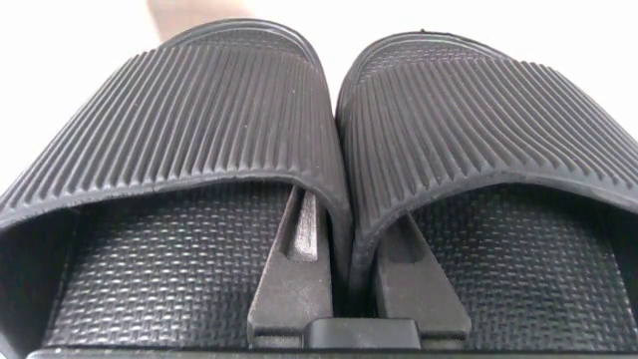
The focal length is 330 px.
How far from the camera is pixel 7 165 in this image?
0.251 meters

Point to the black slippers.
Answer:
[329, 130]

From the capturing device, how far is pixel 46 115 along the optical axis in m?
0.227
